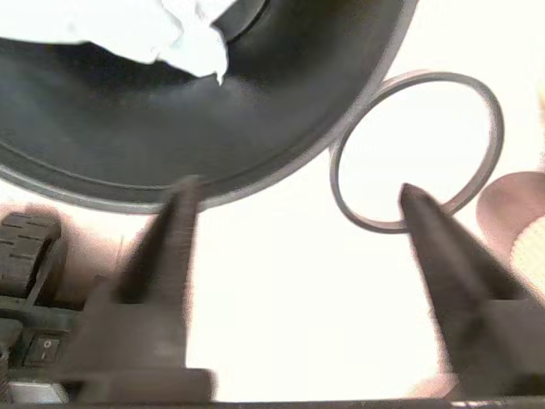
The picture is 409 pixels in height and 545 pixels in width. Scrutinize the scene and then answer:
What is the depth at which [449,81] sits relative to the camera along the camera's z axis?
0.448 m

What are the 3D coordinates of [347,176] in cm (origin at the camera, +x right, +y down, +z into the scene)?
(10.6, -3.9, 51.8)

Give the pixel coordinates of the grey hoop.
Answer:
(498,130)

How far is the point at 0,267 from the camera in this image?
38.9 centimetres

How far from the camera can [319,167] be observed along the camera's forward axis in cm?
51.1

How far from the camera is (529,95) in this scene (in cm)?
47.8

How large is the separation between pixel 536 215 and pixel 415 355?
18.58 inches

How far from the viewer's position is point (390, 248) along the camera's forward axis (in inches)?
24.49

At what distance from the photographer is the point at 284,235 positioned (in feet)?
1.877

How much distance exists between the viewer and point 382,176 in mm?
527

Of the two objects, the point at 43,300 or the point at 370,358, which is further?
the point at 370,358

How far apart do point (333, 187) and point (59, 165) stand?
373mm

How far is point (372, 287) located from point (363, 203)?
0.673 feet

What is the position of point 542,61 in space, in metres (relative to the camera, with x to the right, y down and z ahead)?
(0.338, -0.179, 0.451)

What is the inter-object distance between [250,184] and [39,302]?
1.166 feet

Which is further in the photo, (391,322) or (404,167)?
(391,322)

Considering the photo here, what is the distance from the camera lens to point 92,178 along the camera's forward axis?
0.202 meters
